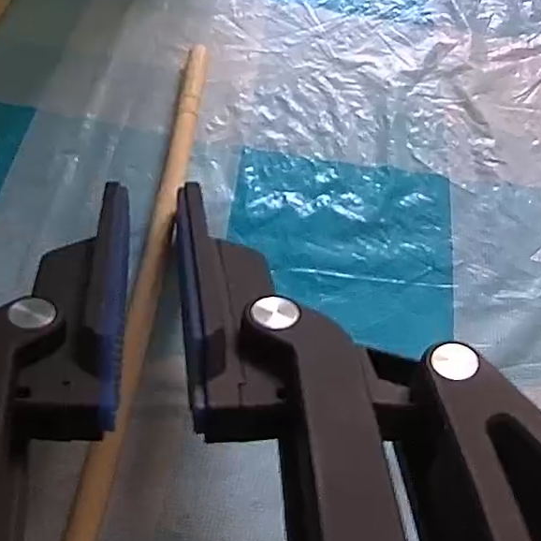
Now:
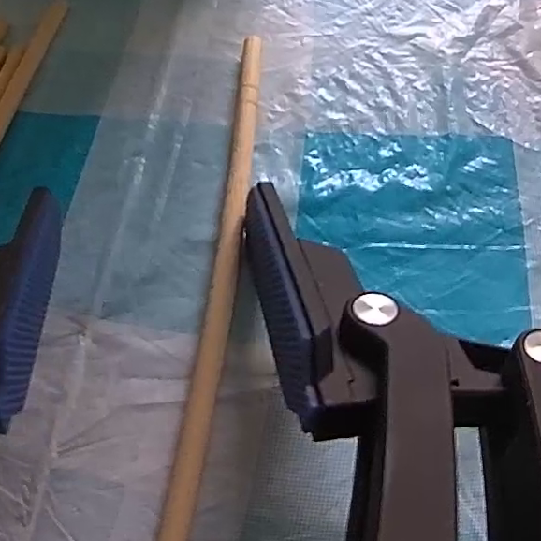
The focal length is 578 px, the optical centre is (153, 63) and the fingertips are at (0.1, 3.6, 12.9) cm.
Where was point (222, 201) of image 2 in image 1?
[152, 210]
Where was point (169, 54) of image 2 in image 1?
[113, 54]
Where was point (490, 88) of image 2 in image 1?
[433, 125]
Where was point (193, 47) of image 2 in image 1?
[138, 49]
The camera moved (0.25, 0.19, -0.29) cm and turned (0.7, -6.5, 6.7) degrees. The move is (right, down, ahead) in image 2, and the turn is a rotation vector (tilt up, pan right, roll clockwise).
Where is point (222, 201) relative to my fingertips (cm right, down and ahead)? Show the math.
Match in image 1: (152, 210)
Lens distortion: too large to triangulate
Estimated depth ≈ 13.3 cm
Right of the camera = (x - centre x) · depth / focal length = (222 - 153) · 13.3 / 578 = 1.6 cm
Down from the camera = (y - centre y) · depth / focal length = (201 - 63) · 13.3 / 578 = 3.2 cm
From the fingertips = (right, down, depth) - fingertips = (1.6, 3.2, 13.3) - (0.1, 3.6, 12.9) = (1.5, -0.4, 0.4) cm
Between the fingers? yes
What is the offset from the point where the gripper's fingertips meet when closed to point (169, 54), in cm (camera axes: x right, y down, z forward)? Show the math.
Match in image 1: (113, 54)
Lens distortion: small
With the camera's turn undone = (113, 54) rotated by (-0.7, 6.5, -6.7) degrees = (178, 62)
Shift in x = 178 - 169 = 9 px, too small to triangulate
Estimated depth ≈ 16.8 cm
Right of the camera = (x - centre x) · depth / focal length = (169 - 153) · 16.8 / 578 = 0.5 cm
Down from the camera = (y - centre y) · depth / focal length = (54 - 63) · 16.8 / 578 = -0.3 cm
From the fingertips = (right, down, depth) - fingertips = (0.5, -0.3, 16.8) - (0.1, 3.6, 12.9) = (0.4, -3.9, 3.9) cm
Between the fingers? no
